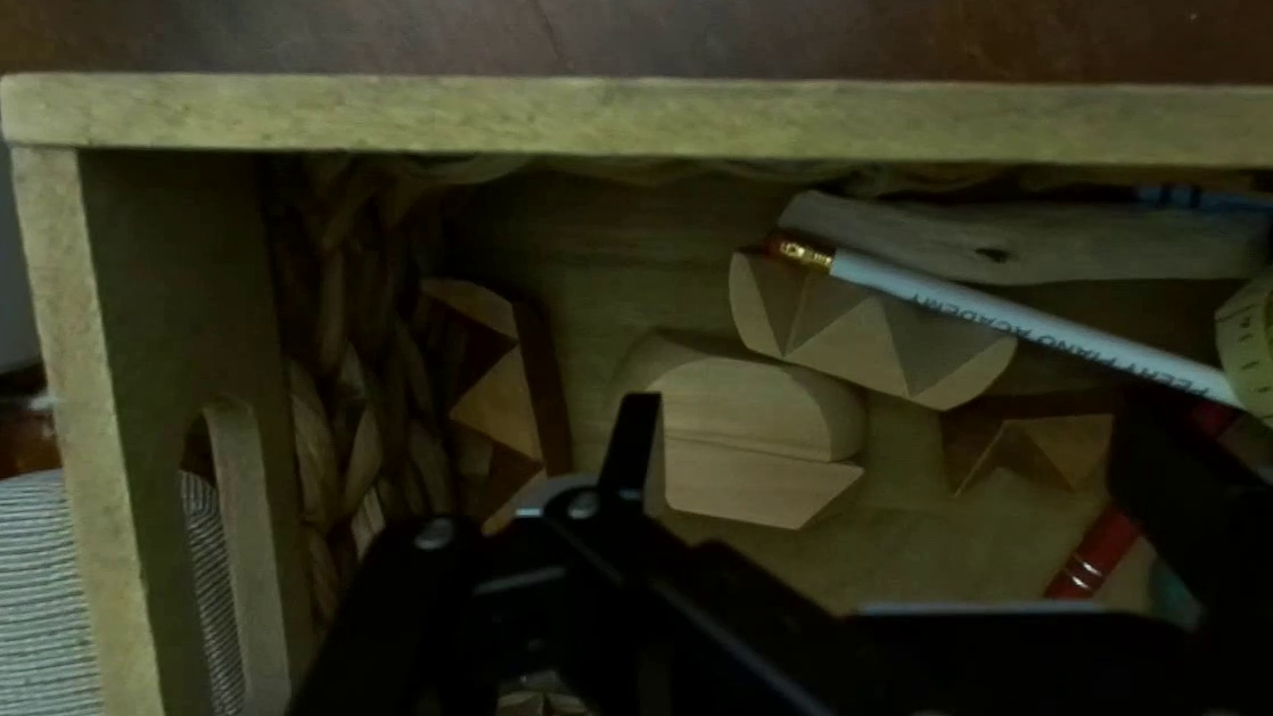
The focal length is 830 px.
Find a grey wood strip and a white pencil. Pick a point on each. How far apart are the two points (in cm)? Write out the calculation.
Grey wood strip: at (1046, 238), depth ~ 20.5 cm
White pencil: at (1025, 328), depth ~ 20.6 cm
Difference in the image plane ~ 2.3 cm
Depth difference = 20.6 - 20.5 = 0.1 cm
Total distance = sqrt(difference in the image plane**2 + depth difference**2) = sqrt(2.3**2 + 0.1**2) = 2.3 cm
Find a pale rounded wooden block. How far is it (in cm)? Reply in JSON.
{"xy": [753, 408], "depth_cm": 21.7}
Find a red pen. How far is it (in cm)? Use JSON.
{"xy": [1100, 550], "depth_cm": 23.3}
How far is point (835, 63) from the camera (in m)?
0.22
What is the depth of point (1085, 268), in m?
0.21
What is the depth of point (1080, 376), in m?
0.23
